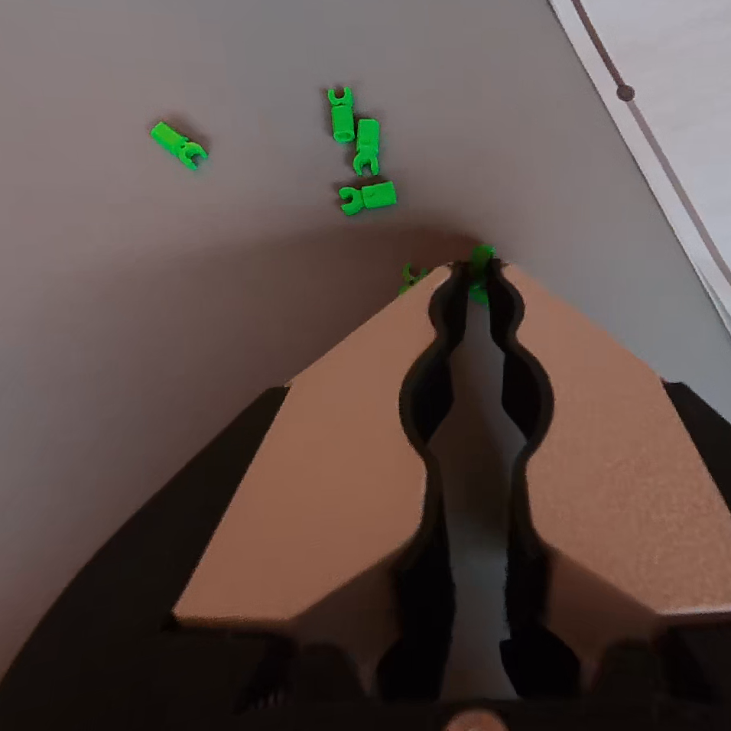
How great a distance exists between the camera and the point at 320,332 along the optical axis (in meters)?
0.157

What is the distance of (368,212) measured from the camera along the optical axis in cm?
16.0

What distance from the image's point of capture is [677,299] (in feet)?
0.460

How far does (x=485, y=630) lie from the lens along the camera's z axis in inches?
5.43

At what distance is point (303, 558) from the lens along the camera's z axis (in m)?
0.074

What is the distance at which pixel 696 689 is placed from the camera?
0.183ft

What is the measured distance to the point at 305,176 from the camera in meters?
0.165

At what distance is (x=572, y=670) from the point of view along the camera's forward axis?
132mm
